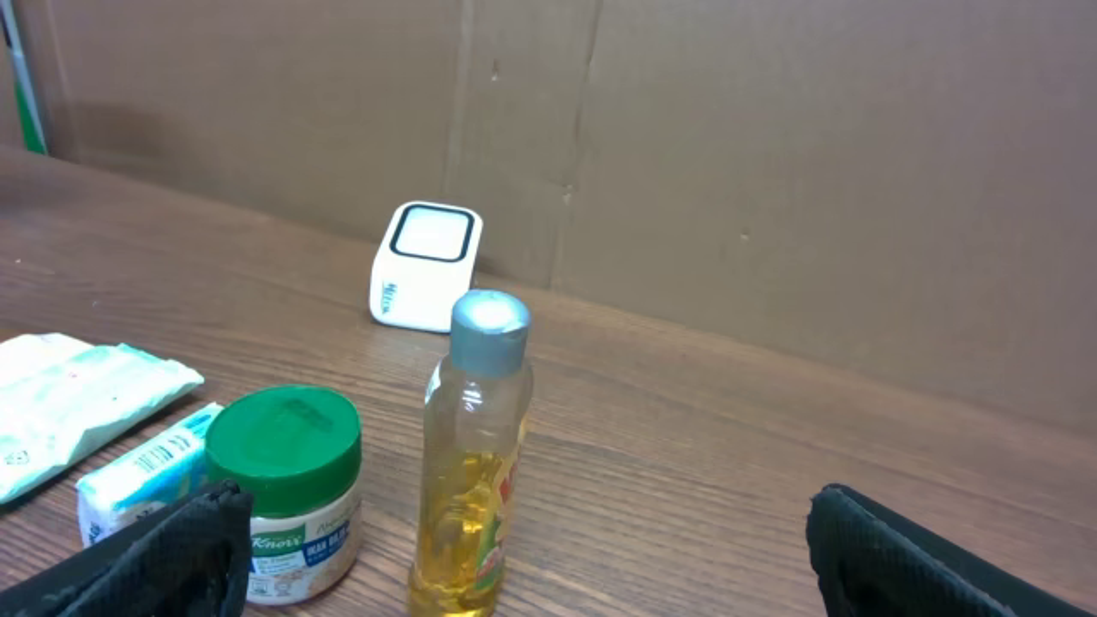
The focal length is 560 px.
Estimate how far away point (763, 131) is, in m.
0.536
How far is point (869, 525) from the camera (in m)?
0.078
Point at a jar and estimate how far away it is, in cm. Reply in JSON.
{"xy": [283, 437], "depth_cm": 24.7}
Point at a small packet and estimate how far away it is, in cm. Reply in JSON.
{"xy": [158, 472], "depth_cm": 25.9}
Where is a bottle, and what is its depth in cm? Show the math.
Position in the image: (482, 383)
Edge pixels: (426, 449), (514, 463)
Apparent size = √((514 - 426)² + (463 - 449)²) = 89 px
Actual size ≈ 3.7 cm
Distance = focal length × actual size / apparent size = 560 × 3.7 / 89 = 23.3 cm
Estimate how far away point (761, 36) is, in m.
0.509
